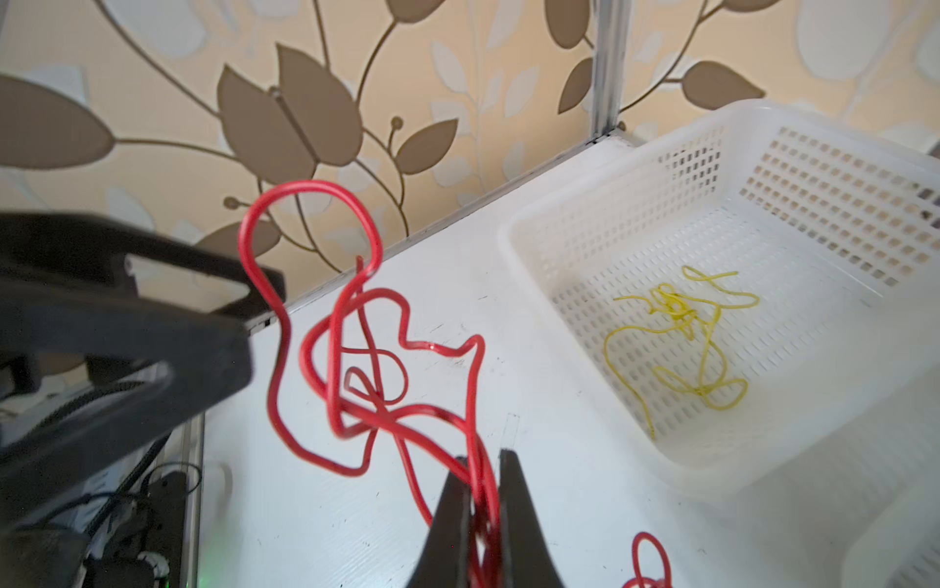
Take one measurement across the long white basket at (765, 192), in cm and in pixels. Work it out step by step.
Actual span ≈ 28.6 cm
Edges: (674, 131), (849, 420)
Span in the image = √((849 - 674)² + (420 - 131)²) = 338 px
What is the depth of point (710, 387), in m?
0.300
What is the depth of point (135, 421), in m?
0.070
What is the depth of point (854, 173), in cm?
31.5
